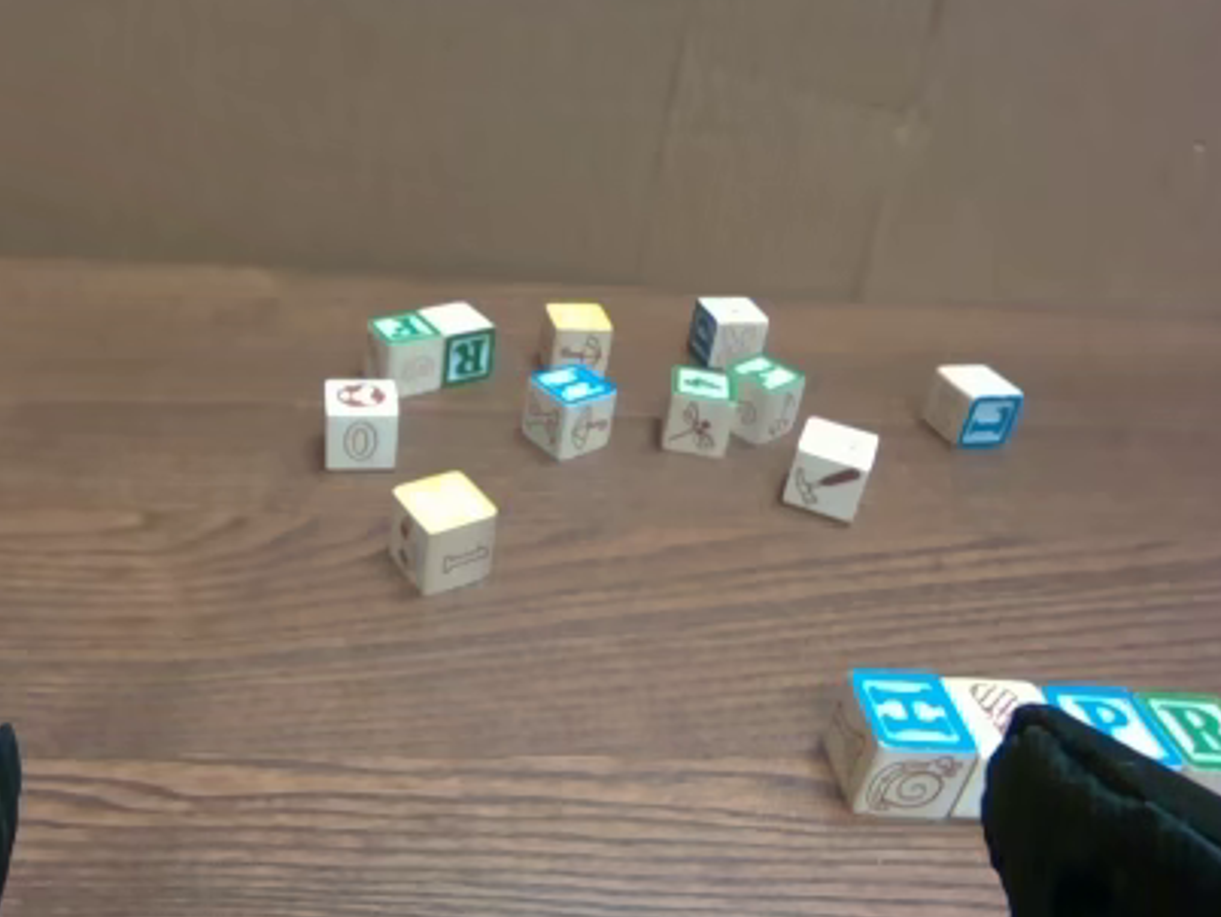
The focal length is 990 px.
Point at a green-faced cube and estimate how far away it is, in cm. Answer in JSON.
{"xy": [697, 426], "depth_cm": 45.9}
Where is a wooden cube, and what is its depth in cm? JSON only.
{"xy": [448, 514], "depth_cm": 35.8}
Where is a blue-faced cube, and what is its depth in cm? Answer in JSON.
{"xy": [900, 745], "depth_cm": 28.2}
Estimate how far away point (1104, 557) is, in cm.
42.3
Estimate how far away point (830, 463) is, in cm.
41.7
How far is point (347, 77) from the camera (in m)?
0.57
